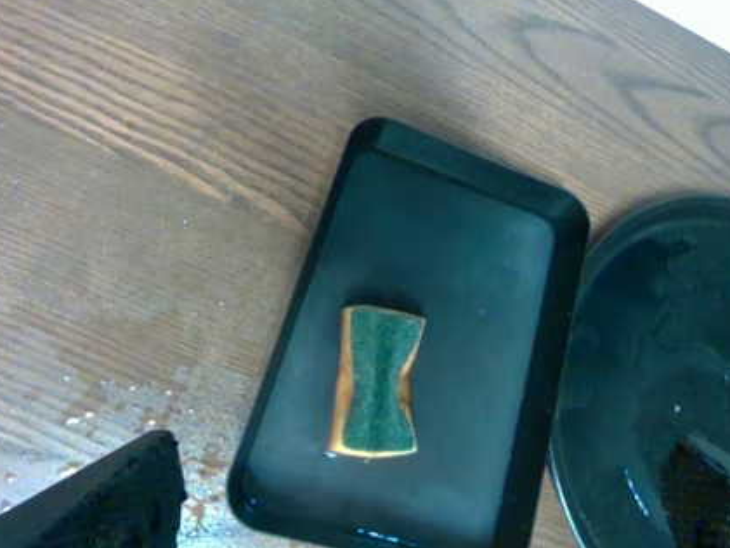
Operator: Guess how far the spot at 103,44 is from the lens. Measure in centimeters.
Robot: roughly 40.5 centimeters
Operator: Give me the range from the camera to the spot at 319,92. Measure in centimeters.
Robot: roughly 42.8 centimeters
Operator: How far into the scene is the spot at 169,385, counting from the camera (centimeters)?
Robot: roughly 36.3 centimeters
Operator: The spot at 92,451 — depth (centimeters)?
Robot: roughly 34.8 centimeters
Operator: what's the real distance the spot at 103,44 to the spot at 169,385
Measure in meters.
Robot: roughly 0.240 meters
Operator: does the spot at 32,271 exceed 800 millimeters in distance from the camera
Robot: no
